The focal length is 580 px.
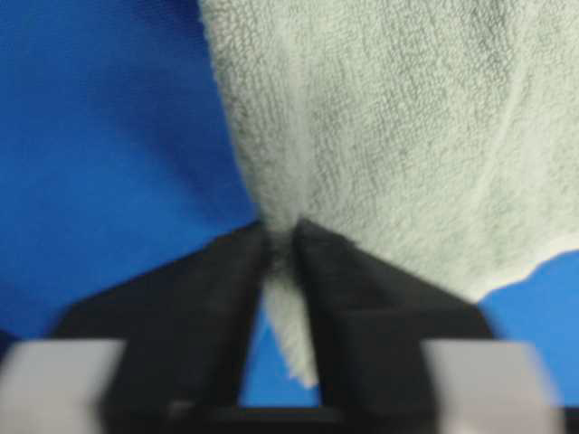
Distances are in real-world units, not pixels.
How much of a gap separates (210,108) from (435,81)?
0.246ft

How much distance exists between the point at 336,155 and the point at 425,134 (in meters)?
0.03

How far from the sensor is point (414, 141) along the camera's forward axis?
7.44 inches

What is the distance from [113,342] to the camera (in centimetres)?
8.7

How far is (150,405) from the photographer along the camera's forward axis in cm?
8.0

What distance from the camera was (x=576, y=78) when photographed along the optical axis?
7.60 inches

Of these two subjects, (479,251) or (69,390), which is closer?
(69,390)

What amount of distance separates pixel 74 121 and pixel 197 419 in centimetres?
14.1

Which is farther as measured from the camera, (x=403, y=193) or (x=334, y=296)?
(x=403, y=193)

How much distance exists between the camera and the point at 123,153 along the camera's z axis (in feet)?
0.66

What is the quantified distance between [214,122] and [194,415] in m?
0.13

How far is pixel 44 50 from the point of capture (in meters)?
0.19

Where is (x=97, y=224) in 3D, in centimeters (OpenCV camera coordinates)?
(-6.6, 0.4, 20.8)

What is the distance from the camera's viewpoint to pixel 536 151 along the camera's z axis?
20.3cm

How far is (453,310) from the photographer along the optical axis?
0.303 ft

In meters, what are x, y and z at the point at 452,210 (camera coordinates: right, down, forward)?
(0.061, -0.001, 0.202)

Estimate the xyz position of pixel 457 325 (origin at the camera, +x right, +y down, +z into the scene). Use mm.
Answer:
(27, 17, 89)

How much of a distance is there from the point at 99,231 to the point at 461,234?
0.429ft

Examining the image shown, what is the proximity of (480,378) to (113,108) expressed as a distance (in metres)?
0.16

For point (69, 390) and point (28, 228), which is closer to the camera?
point (69, 390)

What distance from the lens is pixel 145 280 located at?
0.11 metres
